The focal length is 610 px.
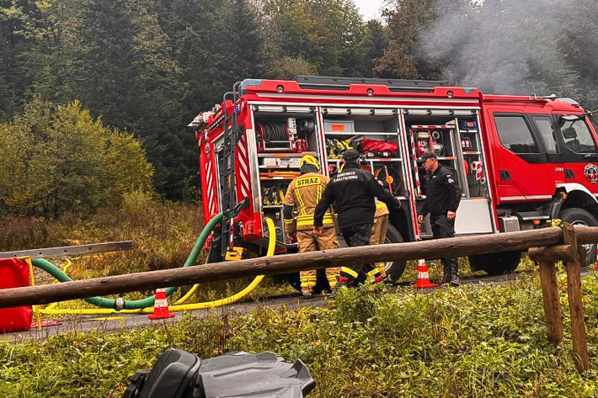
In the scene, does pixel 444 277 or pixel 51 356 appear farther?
pixel 444 277

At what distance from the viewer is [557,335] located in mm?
4691

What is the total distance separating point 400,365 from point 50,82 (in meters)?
36.8

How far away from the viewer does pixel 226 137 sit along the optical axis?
8.82 meters

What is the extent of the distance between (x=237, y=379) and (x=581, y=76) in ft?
147

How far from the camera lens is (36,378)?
388 cm

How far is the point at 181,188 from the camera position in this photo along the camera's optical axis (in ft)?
97.1

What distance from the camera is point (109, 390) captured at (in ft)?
12.9

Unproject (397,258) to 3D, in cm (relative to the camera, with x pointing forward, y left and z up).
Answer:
(435, -70, -43)

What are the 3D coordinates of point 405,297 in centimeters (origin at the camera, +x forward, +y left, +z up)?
(519, -90, -84)

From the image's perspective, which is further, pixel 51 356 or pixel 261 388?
pixel 51 356

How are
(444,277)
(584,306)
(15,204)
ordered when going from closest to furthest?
(584,306) → (444,277) → (15,204)

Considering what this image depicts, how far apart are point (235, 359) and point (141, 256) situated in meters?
10.5

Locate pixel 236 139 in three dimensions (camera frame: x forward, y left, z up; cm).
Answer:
(842, 87, 83)

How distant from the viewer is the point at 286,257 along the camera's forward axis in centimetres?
404

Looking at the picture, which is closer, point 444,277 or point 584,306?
point 584,306

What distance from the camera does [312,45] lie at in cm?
4638

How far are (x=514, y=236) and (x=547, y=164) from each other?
20.6 feet

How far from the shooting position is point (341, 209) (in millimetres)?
7838

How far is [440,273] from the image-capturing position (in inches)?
380

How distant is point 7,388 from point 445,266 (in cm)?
584

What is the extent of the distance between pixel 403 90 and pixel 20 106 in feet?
107

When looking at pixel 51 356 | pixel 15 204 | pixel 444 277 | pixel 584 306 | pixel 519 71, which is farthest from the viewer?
pixel 519 71
